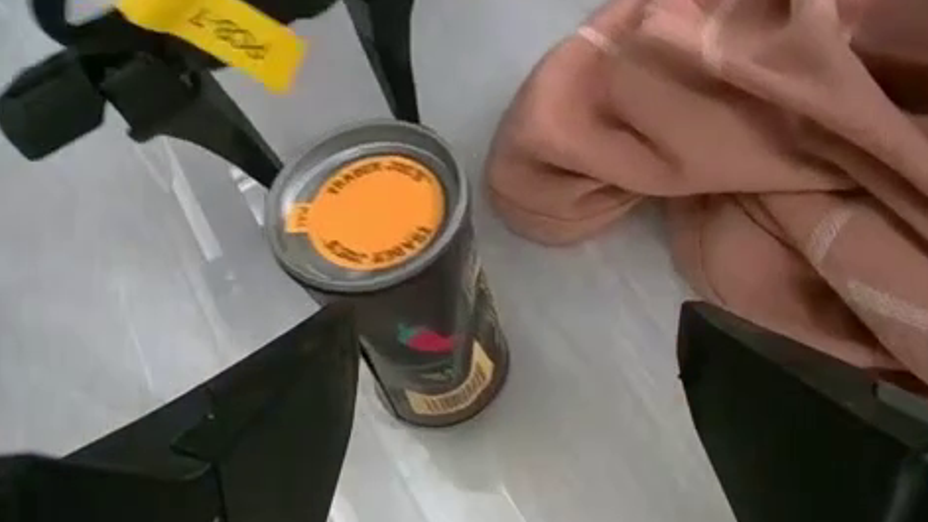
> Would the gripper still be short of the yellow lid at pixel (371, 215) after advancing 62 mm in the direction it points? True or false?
False.
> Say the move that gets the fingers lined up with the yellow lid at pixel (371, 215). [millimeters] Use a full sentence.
The alignment correction needed for the yellow lid at pixel (371, 215) in the gripper's frame is 33 mm to the left and 4 mm up.
